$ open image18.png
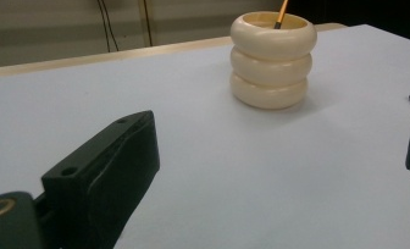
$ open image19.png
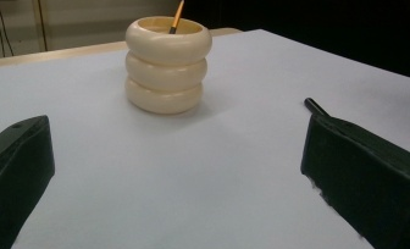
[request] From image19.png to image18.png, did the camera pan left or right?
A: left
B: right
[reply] A: left
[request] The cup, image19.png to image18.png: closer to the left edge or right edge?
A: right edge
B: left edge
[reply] A: right edge
